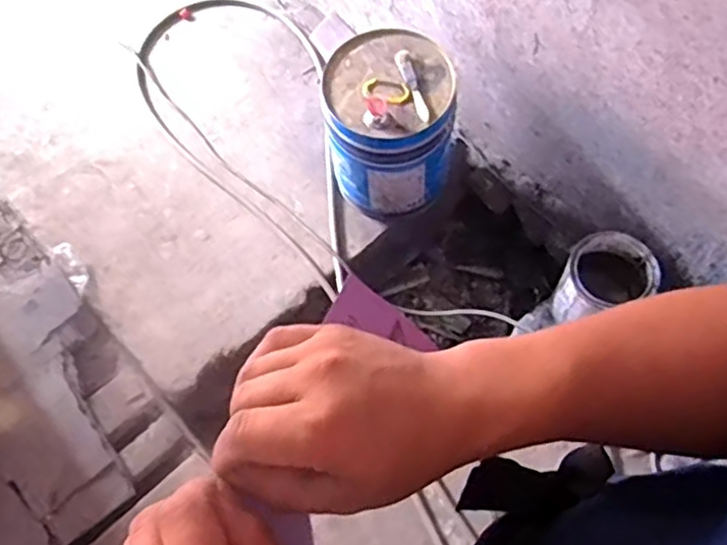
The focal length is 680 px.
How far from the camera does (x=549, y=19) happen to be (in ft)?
3.939

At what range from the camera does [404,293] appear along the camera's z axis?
1754 mm

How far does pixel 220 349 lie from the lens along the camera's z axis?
1.500m

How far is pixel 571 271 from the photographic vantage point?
130.7 cm

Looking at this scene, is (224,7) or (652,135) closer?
(652,135)

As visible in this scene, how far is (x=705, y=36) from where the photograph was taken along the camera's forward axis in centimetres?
97.6

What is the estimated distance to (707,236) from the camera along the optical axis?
1.284 m

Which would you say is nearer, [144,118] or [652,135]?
[652,135]

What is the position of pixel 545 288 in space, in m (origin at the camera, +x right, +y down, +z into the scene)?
(0.456, 0.040, 1.708)

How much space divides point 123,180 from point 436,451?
5.088 feet

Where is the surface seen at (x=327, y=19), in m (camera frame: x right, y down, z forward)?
(-0.096, -0.675, 1.817)

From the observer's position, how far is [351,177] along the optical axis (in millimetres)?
1507

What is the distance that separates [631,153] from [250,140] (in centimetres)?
91.3

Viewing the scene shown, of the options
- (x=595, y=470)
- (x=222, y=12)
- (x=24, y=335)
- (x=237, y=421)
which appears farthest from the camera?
(x=222, y=12)

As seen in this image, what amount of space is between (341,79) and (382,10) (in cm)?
37.6

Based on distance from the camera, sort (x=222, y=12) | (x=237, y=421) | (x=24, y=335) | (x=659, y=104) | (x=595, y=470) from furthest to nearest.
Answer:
(x=222, y=12), (x=24, y=335), (x=659, y=104), (x=595, y=470), (x=237, y=421)

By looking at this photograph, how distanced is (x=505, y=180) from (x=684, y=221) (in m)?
0.460

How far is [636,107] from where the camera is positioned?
1.180 metres

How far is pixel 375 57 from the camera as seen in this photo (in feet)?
4.438

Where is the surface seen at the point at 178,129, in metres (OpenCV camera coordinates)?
(-0.471, -0.365, 1.736)

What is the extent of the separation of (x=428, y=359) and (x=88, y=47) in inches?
74.15

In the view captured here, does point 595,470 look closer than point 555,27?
Yes

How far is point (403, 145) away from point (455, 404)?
106.8cm
